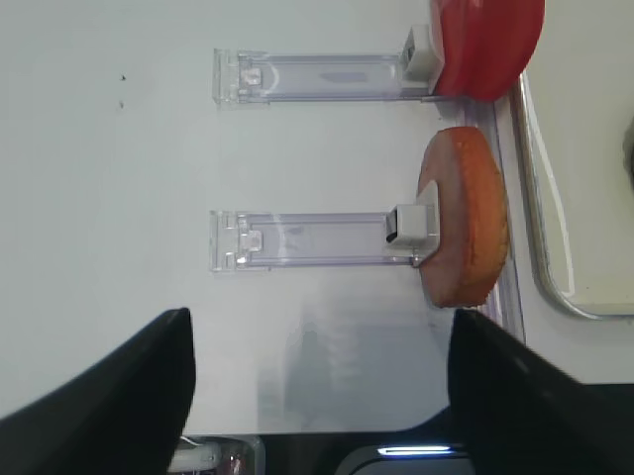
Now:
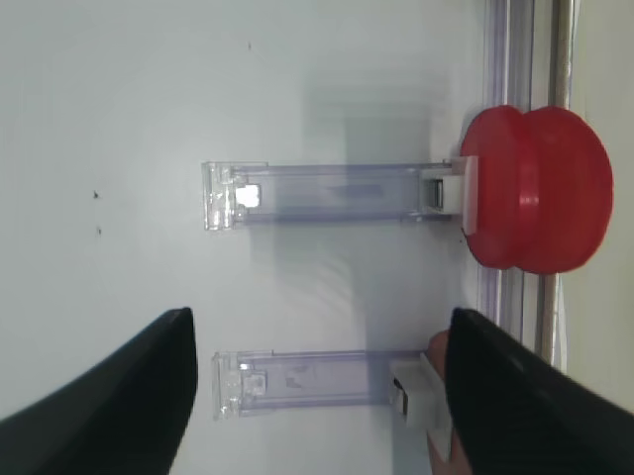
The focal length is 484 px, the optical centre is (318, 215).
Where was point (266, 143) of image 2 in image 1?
[268, 38]
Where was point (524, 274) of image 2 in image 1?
[499, 146]
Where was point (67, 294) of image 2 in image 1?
[86, 152]
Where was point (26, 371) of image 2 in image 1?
[34, 222]
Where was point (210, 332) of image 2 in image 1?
[211, 191]
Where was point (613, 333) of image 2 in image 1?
[594, 202]
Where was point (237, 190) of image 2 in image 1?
[242, 71]
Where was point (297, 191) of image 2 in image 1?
[293, 74]
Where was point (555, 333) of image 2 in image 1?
[537, 201]
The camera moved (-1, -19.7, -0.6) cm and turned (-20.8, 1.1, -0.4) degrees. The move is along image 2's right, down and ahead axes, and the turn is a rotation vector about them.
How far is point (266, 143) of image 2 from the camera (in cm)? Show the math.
Same point in image 1: (268, 38)
Lens distortion: small
Corrected for the turn = (268, 38) rotated by (20.8, -1.1, 0.4) degrees = (247, -205)
Disparity in y = -205 - 143 = -348 px
Pixels from centre = -205 - 215 = -420 px
Depth = (focal length · move down - pixels from centre · move ahead) / disparity = (484 · (-19.7) - (-420) · (-0.6)) / (-348) = (-9534.8 - 252) / (-348) = -9786.8 / (-348) = 28.1 cm
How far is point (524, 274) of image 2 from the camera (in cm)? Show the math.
Same point in image 1: (499, 146)
Lens distortion: small
Corrected for the turn = (499, 146) rotated by (20.8, -1.1, 0.4) degrees = (512, -49)
Disparity in y = -49 - 274 = -323 px
Pixels from centre = -49 - 215 = -264 px
Depth = (focal length · move down - pixels from centre · move ahead) / disparity = (484 · (-19.7) - (-264) · (-0.6)) / (-323) = (-9534.8 - 158.4) / (-323) = -9693.2 / (-323) = 30.0 cm
